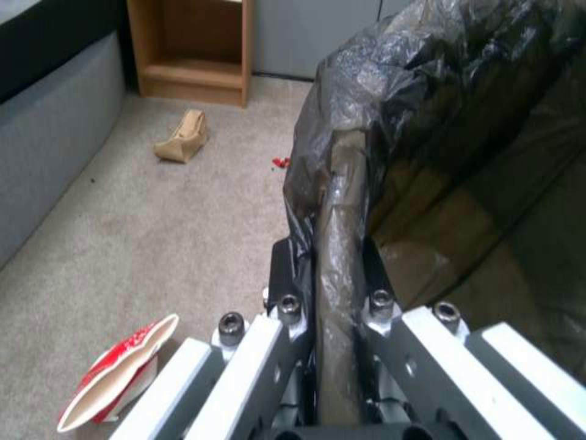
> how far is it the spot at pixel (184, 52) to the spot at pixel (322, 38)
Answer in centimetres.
60 centimetres.
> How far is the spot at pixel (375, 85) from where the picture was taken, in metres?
0.15 metres.
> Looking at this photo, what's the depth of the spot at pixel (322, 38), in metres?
1.34 metres.
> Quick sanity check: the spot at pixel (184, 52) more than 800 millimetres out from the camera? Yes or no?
Yes.
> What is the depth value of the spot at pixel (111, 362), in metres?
0.41 metres.
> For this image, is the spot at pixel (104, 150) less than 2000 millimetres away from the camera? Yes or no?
Yes.
